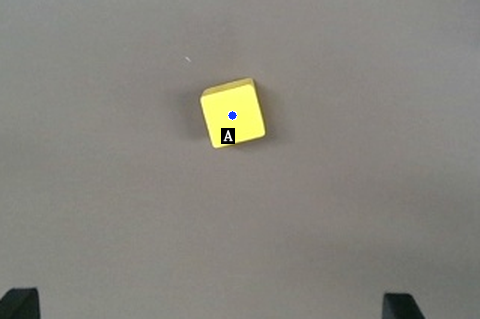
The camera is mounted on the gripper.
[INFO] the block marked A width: 53 millimetres
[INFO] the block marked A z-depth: 528 millimetres
